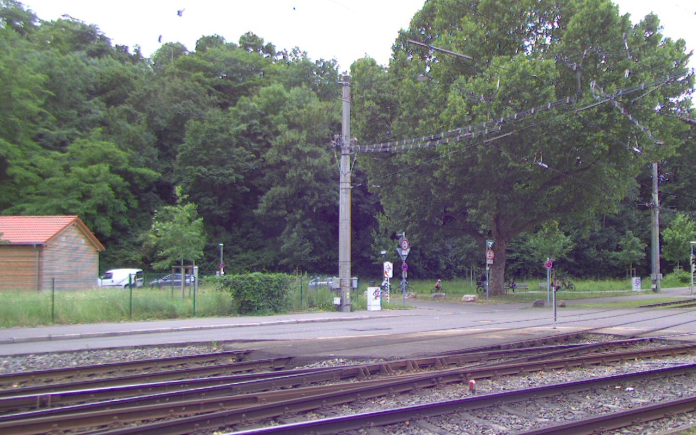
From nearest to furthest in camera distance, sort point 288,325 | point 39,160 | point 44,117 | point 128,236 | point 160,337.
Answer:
1. point 160,337
2. point 288,325
3. point 39,160
4. point 128,236
5. point 44,117

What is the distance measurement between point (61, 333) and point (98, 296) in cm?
511

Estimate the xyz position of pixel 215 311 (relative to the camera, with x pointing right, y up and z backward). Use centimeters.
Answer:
(-550, -379, -2267)

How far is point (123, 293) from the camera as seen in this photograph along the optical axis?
23016mm

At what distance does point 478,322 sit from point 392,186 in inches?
1110

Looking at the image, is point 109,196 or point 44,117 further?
point 44,117

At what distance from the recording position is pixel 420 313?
22.0 metres

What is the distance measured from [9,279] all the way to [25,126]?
29.7m

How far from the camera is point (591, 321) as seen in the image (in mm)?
16428

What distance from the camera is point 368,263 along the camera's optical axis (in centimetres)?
5648

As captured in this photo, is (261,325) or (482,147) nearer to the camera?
(261,325)

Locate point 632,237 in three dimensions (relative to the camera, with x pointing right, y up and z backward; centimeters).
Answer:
(2807, -186, -5119)

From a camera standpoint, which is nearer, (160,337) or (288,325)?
(160,337)

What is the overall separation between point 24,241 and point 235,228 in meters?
24.5

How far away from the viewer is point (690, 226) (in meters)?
51.8

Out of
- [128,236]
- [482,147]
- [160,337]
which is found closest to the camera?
[160,337]

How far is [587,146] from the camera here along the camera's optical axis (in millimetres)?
28365

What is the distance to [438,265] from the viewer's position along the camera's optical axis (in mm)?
58543

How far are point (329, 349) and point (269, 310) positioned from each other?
43.6 ft

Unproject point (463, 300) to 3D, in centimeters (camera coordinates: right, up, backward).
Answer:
(693, -477, -3146)

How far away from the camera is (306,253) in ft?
164

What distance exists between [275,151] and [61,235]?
973 inches

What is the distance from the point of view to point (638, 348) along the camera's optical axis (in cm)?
1098
